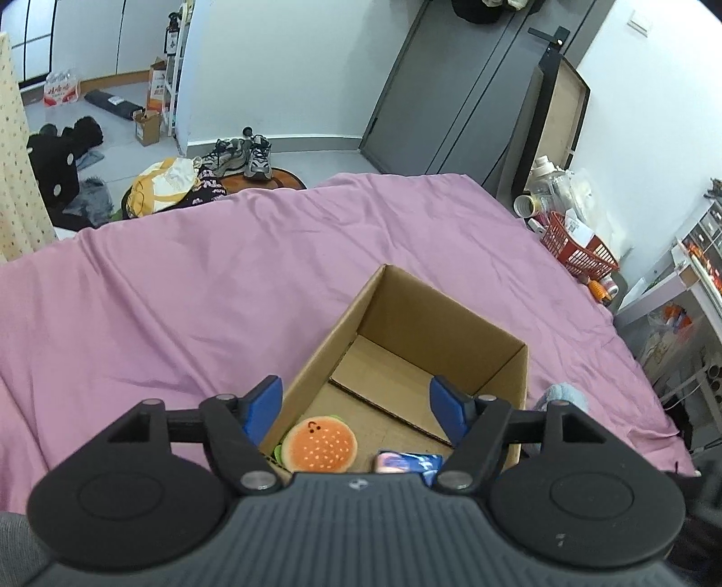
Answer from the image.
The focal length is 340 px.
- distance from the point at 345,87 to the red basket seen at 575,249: 122 cm
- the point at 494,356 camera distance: 29 cm
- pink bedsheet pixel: 180,279
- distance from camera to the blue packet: 23 cm
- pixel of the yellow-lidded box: not visible
